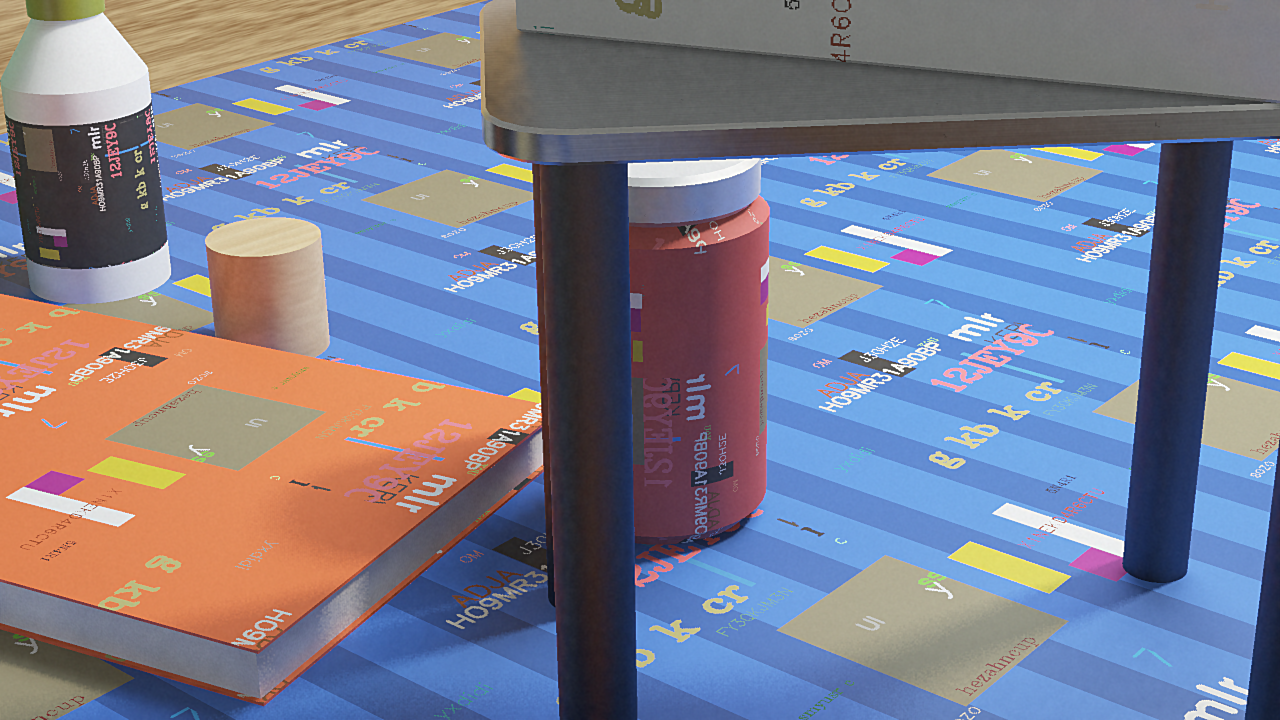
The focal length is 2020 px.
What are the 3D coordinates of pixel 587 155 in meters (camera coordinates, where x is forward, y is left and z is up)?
(0.424, 0.011, 0.043)

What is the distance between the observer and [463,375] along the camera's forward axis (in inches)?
29.43

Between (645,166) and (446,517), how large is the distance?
127mm

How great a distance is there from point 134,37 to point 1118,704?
92.2 cm

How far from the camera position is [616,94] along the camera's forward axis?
1.462ft

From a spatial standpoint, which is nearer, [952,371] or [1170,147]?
[1170,147]

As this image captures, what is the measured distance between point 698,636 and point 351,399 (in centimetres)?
17.2

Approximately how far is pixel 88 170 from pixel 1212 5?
1.642 feet

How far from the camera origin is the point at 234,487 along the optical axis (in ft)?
2.06

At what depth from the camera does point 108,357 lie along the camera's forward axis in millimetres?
723

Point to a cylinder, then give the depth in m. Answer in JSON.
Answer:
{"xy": [269, 284], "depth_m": 0.744}

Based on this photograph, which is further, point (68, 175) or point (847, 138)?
point (68, 175)

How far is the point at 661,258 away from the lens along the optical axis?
0.58 metres

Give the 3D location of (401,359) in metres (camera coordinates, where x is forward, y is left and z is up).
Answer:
(0.762, 0.090, 0.000)

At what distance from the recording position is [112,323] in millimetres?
753

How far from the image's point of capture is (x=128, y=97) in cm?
79.8

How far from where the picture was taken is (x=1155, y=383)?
57.8 cm

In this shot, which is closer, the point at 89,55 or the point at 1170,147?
the point at 1170,147
